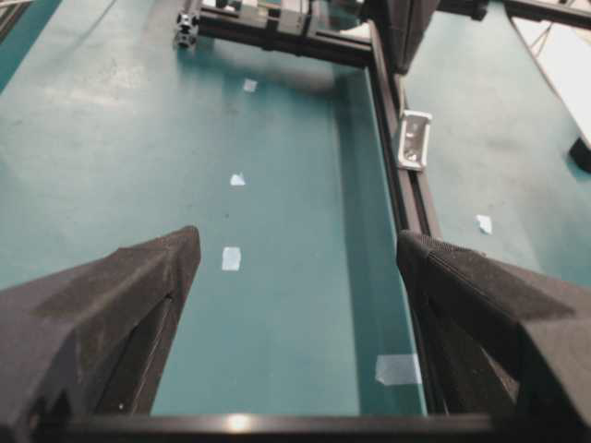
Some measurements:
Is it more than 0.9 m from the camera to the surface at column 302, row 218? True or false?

false

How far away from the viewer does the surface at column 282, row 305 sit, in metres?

about 0.329 m

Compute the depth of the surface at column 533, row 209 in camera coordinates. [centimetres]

about 44.4 cm

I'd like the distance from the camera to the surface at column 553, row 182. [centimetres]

about 47.6 cm

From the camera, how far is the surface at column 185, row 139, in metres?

about 0.421 m

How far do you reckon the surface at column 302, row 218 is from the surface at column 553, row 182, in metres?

about 0.228 m

